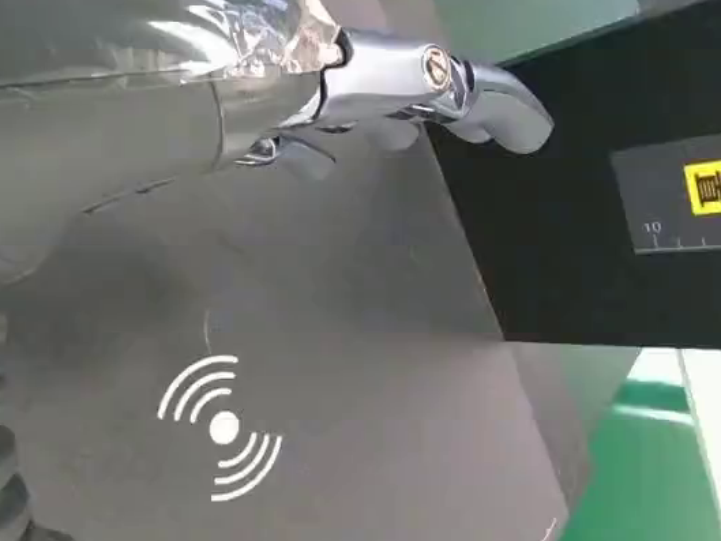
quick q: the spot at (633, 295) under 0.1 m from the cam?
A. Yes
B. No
B.
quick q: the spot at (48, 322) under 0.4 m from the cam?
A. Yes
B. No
A.
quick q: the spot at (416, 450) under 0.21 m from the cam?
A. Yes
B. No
B.
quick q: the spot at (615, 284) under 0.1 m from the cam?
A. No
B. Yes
A.
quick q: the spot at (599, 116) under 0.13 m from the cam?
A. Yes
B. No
B.
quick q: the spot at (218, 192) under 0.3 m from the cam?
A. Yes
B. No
A.
